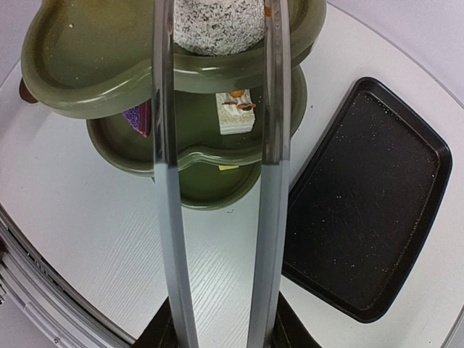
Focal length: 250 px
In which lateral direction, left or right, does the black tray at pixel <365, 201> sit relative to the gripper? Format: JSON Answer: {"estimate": "right"}
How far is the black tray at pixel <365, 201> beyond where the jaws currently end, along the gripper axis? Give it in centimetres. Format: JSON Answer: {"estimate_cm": 22.1}
